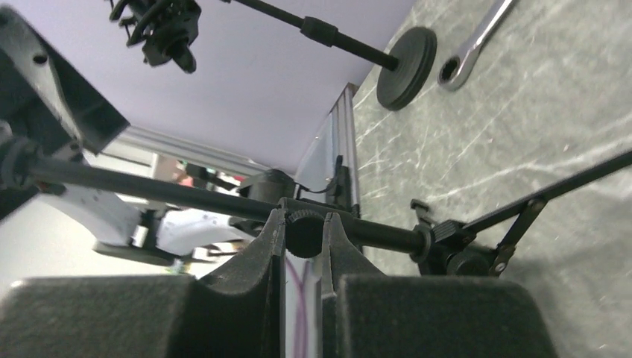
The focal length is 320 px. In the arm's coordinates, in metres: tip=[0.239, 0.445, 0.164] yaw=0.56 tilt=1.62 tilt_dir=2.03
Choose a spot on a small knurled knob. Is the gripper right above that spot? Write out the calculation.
Small knurled knob: pixel (304, 231)
Spot straight below the gripper: (456, 266)
Gap right in the picture ~ 0.001 m
Gap up in the picture ~ -0.009 m (as if seen from straight overhead; perspective puts the point's pixel above the landing spot)
Picture right, in the arm's axes = (cos(yaw), sin(yaw)) = (cos(0.56), sin(0.56)) = (0.847, 0.531)
Picture up, in the arm's axes = (-sin(yaw), cos(yaw)) = (-0.531, 0.847)
Move = gap right * picture right + gap up * picture up = 0.001 * (0.847, 0.531) + (-0.009) * (-0.531, 0.847) = (0.006, -0.007) m
Target = tip + move = (0.239, 0.445) + (0.006, -0.007) = (0.245, 0.438) m
Distance to move = sqrt(0.006**2 + (-0.007)**2) = 0.009 m
Lined up (within 0.02 m)? 0.009 < 0.02, so yes
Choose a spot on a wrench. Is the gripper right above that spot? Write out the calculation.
Wrench: pixel (477, 37)
Spot straight below the gripper: (456, 266)
Gap right in the picture ~ 0.073 m
Gap up in the picture ~ 0.215 m
Picture right, in the arm's axes = (cos(yaw), sin(yaw)) = (cos(0.56), sin(0.56)) = (0.847, 0.531)
Picture up, in the arm's axes = (-sin(yaw), cos(yaw)) = (-0.531, 0.847)
Move = gap right * picture right + gap up * picture up = 0.073 * (0.847, 0.531) + 0.215 * (-0.531, 0.847) = (-0.052, 0.221) m
Target = tip + move = (0.239, 0.445) + (-0.052, 0.221) = (0.187, 0.666) m
Distance to move = sqrt((-0.052)**2 + 0.221**2) = 0.227 m
Lined up (within 0.02 m)? 0.227 >= 0.02, so no
